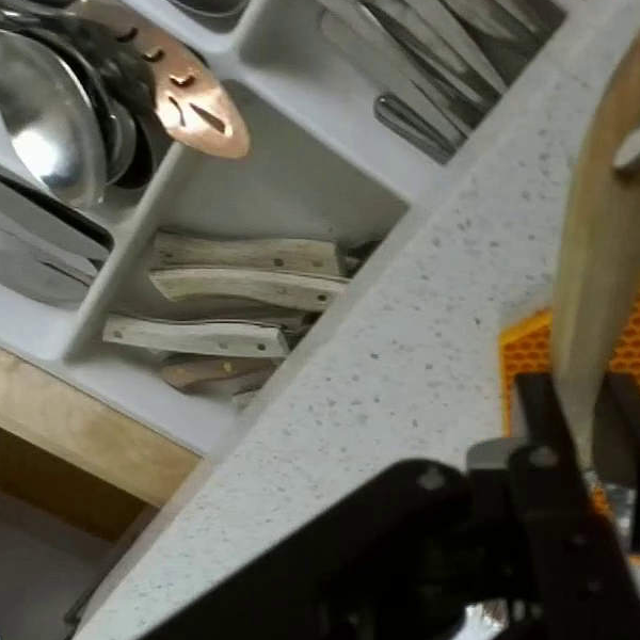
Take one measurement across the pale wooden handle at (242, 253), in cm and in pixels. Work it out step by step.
Physical size ≈ 11.3 cm
Edge pixels: (153, 249), (341, 259)
Size in pixels = √((341 − 153)² + (259 − 249)²) = 188 px
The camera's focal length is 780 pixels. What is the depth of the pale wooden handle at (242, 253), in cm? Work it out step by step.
Depth = focal length × physical size ÷ size in pixels = 780 × 11.3 ÷ 188 = 46.9 cm
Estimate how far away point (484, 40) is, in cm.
39.3
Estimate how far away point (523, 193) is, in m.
0.265
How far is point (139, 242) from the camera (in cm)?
45.0
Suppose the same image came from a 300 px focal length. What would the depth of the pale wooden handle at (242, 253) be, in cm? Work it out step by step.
Depth = focal length × physical size ÷ size in pixels = 300 × 11.3 ÷ 188 = 18.0 cm
